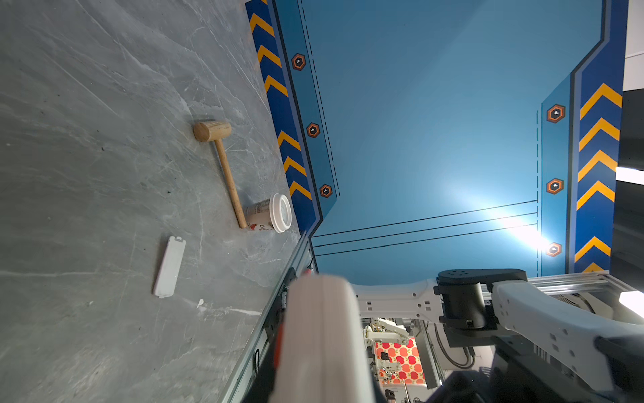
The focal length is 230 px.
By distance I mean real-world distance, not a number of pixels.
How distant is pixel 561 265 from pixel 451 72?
686 mm

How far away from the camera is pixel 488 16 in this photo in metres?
0.600

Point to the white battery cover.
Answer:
(170, 267)

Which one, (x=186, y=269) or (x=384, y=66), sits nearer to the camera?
(x=186, y=269)

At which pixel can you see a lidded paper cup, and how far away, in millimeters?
(270, 212), 411 millimeters

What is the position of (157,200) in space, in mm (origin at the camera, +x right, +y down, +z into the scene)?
(-181, 4, 262)

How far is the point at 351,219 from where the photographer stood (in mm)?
806

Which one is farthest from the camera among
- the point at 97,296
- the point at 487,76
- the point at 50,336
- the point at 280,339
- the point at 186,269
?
the point at 487,76

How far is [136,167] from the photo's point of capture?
0.801 ft

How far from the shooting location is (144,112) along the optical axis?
26.4cm

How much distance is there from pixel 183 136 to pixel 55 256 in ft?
0.632

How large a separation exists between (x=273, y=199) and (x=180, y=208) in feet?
0.529

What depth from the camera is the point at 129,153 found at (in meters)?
0.239

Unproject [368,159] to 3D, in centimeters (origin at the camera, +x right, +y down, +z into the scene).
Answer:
(18.0, -11.9, 74.4)

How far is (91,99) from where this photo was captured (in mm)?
212

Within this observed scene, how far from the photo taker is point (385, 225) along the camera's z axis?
79.0 centimetres

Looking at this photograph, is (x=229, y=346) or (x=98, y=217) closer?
(x=98, y=217)

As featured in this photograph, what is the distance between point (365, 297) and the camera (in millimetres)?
445

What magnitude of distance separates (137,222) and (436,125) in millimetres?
753
